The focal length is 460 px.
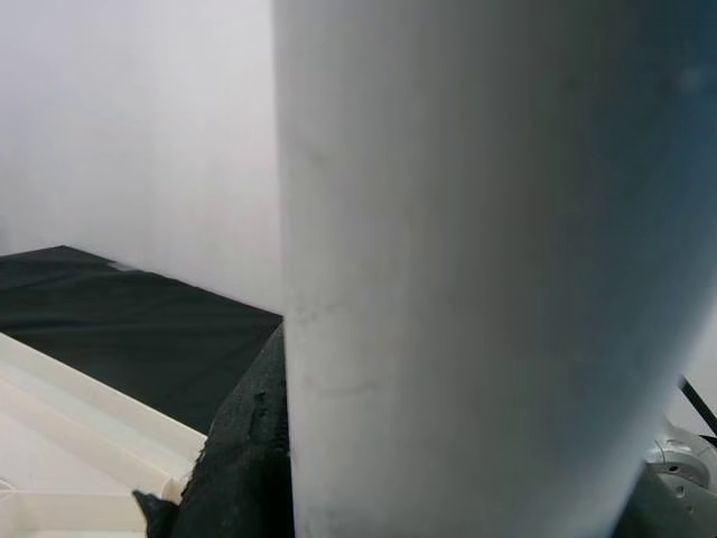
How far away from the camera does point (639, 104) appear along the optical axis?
1.71 inches

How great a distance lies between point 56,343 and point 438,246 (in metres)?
0.803

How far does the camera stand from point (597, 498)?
0.062 m

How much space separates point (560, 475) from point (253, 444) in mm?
42

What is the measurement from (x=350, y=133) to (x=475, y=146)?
0.043 feet

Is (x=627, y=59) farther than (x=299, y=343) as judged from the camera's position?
No

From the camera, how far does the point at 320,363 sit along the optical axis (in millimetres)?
61

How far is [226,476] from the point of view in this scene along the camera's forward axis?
0.063 meters

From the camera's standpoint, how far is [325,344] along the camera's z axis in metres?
0.060

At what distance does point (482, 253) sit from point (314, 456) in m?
0.038

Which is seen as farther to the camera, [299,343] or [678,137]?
[299,343]

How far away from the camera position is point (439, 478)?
0.058 meters

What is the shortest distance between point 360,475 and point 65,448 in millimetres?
483

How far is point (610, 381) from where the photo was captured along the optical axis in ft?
0.182

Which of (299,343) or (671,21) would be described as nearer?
(671,21)

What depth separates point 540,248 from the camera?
48 mm

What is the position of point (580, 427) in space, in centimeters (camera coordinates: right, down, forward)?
(2.7, 2.0, 5.7)

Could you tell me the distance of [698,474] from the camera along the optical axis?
10.93 inches

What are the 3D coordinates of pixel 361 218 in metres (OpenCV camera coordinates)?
(0.000, -0.005, 0.052)

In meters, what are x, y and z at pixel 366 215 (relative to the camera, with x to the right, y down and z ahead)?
(0.000, -0.005, 0.052)

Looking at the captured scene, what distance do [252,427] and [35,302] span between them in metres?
0.893
